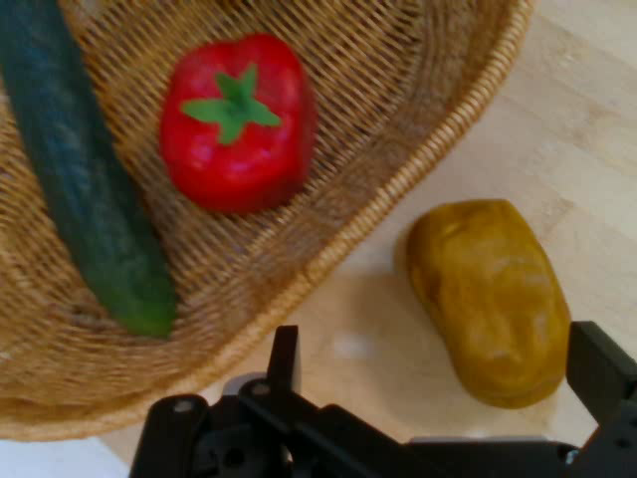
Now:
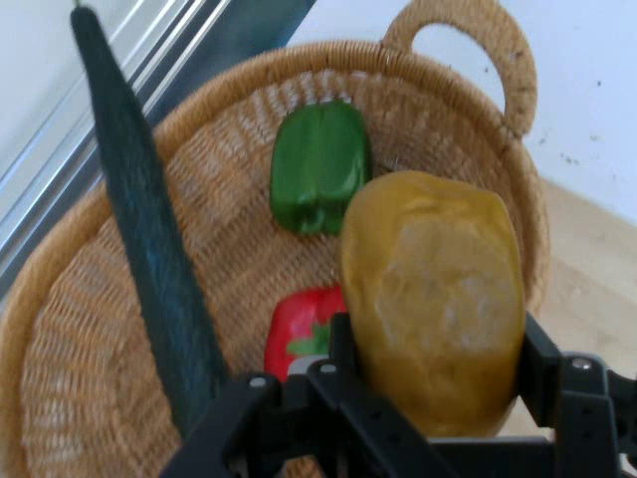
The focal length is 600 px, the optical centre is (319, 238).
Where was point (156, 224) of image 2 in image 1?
out of view
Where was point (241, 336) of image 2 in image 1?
[146, 126]
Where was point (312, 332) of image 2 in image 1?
[220, 88]
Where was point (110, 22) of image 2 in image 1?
out of view
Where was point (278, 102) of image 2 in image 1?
out of view
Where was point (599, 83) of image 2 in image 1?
out of view
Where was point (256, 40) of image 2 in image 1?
out of view
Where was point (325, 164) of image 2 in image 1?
out of view
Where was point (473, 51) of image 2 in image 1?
out of view
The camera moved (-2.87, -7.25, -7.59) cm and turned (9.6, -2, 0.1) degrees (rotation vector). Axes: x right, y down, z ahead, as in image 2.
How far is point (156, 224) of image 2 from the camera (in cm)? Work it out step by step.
In image 1: out of view, so can't triangulate
Depth by eye ≈ 36.1 cm
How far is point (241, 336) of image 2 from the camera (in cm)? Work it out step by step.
In image 1: (146, 126)
Lens distortion: small
Without the rotation = (146, 126) rotated by (-9.6, 2, -0.1) degrees = (171, 229)
Disparity in y = 229 − 336 = -107 px
Pixels from centre = 229 − 238 = -9 px
Depth = (focal length × move down − pixels from centre × move ahead) ÷ disparity = (600 × (-7.25) − (-9) × (-7.59)) ÷ (-107) = (-4350 − 68.31) ÷ (-107) = -4418.31 ÷ (-107) = 41.3 cm
